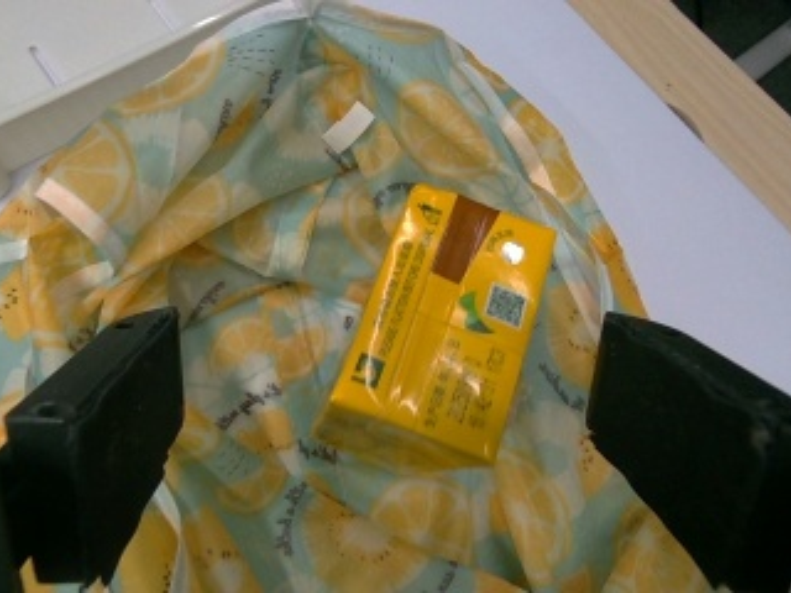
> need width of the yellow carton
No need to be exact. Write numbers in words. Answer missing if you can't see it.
thirty-nine millimetres
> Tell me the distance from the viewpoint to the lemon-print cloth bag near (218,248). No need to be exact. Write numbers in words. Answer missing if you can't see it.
two hundred twenty-two millimetres
